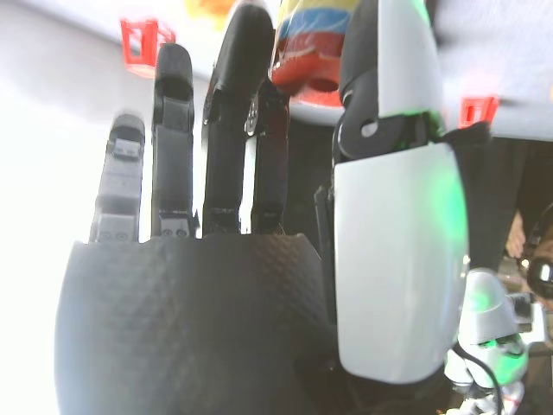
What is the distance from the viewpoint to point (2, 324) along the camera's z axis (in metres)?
0.287

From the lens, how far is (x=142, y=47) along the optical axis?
232 millimetres

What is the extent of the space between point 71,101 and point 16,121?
0.176ft

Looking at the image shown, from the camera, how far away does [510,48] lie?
21.6cm

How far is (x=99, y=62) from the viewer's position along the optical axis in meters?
0.291

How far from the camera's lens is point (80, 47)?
274mm

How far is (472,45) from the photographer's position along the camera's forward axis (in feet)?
0.718

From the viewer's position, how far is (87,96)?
0.294 metres

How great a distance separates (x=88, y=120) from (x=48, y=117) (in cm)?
3.7

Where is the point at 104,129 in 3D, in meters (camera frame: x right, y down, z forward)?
(-0.207, -0.102, 0.318)

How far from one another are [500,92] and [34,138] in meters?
0.540

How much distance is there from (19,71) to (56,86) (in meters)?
0.031

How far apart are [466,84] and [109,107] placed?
42.3cm

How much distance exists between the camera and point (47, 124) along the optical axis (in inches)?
10.87

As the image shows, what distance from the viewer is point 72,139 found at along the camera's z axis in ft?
0.975

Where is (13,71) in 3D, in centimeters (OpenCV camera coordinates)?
(-24.9, -13.5, 24.2)

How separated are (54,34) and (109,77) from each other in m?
0.059

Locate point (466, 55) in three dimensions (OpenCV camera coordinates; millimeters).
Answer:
(170, -145, 240)
